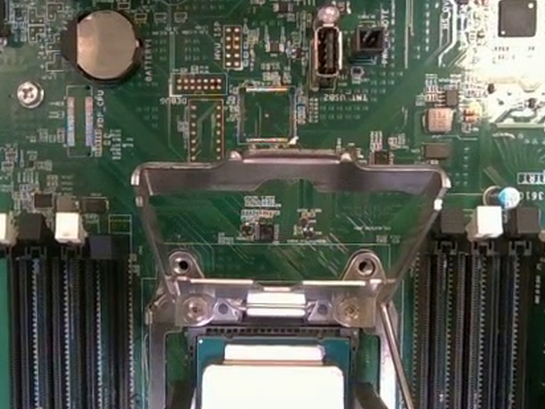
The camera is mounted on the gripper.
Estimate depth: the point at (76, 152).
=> About 6.2 in.
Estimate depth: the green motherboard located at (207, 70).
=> About 6.3 in.
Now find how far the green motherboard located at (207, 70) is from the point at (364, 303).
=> About 3.3 in.
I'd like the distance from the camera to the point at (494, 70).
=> About 6.4 in.
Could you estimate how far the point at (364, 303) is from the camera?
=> About 6.2 in.
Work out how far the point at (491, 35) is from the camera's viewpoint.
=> About 6.4 in.
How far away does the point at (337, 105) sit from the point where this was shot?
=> About 6.3 in.
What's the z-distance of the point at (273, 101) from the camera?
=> About 6.3 in.
